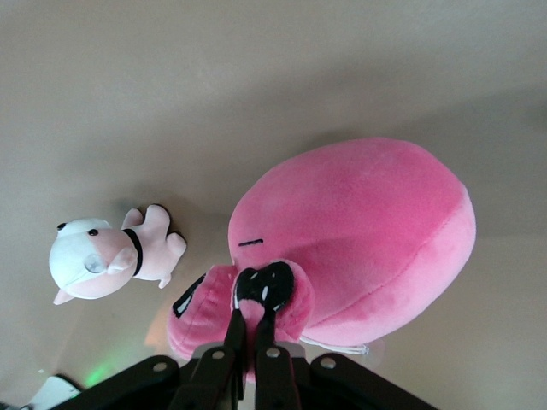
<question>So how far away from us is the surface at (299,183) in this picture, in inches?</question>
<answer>8.2 inches.</answer>
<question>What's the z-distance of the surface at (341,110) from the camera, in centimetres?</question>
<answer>37.4 centimetres.</answer>
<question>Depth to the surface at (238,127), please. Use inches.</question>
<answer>16.9 inches.</answer>
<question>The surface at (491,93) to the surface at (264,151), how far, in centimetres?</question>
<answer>25.4 centimetres.</answer>
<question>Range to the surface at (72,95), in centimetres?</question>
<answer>50.2 centimetres.</answer>
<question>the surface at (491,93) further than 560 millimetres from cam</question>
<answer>Nope.</answer>
